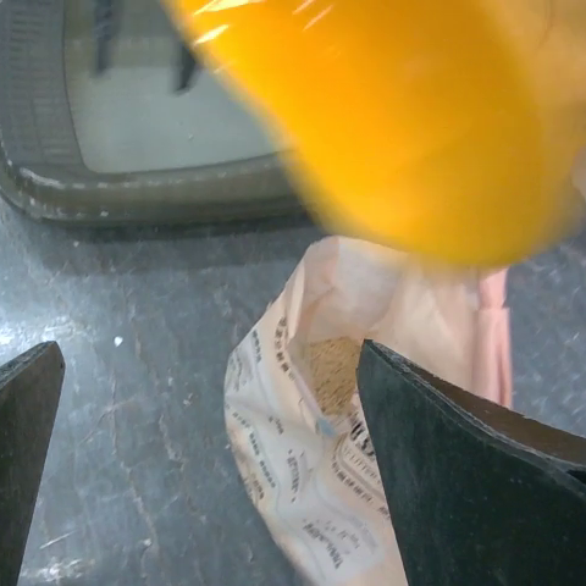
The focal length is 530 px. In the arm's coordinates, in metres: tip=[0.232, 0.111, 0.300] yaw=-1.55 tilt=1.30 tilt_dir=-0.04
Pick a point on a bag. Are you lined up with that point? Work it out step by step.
Bag: pixel (357, 296)
Going straight down, the gripper lands at: (136, 462)
Error right in the image ≈ 0.100 m
Error up in the image ≈ 0.068 m
Image right, in the arm's axes = (cos(yaw), sin(yaw)) = (cos(-1.55), sin(-1.55)) = (0.021, -1.000)
Image up, in the arm's axes = (-sin(yaw), cos(yaw)) = (1.000, 0.021)
Move = error right × image right + error up × image up = 0.100 × (0.021, -1.000) + 0.068 × (1.000, 0.021) = (0.070, -0.099) m
Goal = tip + move = (0.232, 0.111) + (0.070, -0.099) = (0.302, 0.012) m
Length of the move = √(0.070² + (-0.099)²) = 0.121 m
Lined up (within 0.02 m)? 0.121 ≥ 0.02, so no
